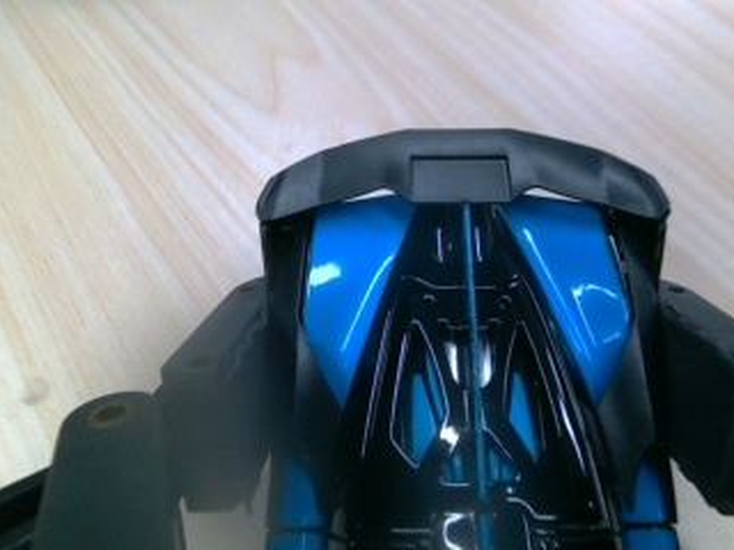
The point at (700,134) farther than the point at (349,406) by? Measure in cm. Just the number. 6.0
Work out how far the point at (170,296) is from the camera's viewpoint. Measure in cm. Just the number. 12.7
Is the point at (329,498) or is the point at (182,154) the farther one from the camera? point at (182,154)
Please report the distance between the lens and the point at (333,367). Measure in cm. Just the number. 7.3
